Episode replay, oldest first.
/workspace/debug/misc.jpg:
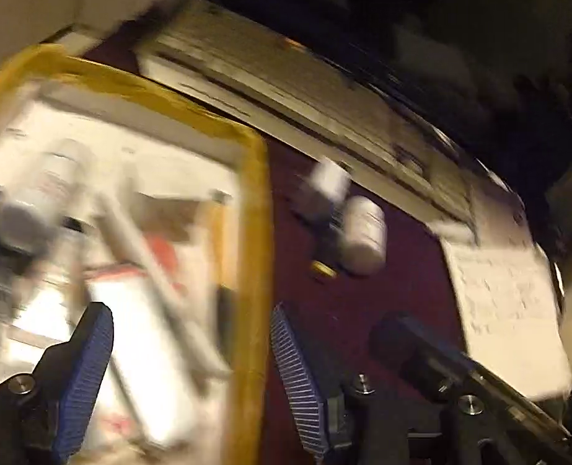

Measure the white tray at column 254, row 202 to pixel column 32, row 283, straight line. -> about 14.2 centimeters
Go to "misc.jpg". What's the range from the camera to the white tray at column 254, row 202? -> about 24.3 centimeters
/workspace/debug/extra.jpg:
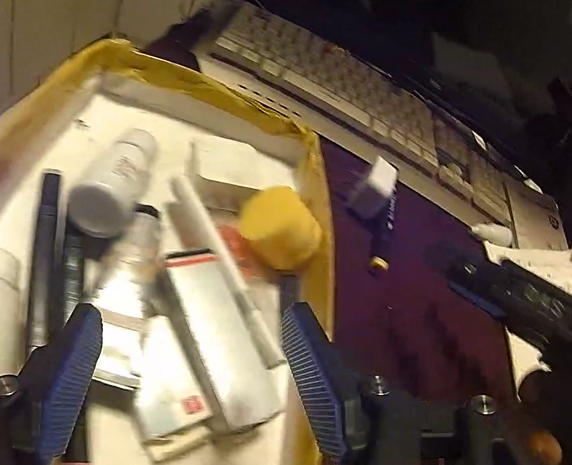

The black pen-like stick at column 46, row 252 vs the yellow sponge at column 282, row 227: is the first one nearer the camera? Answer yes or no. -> yes
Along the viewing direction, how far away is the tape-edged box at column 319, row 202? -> about 24.7 centimeters
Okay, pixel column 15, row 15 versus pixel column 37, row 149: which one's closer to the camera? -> pixel column 37, row 149
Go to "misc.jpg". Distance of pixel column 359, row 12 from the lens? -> about 39.4 centimeters
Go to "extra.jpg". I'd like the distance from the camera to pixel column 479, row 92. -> about 45.5 centimeters
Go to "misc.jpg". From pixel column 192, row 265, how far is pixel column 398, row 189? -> about 27.6 centimeters
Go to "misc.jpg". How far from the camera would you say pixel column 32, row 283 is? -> about 14.7 centimeters
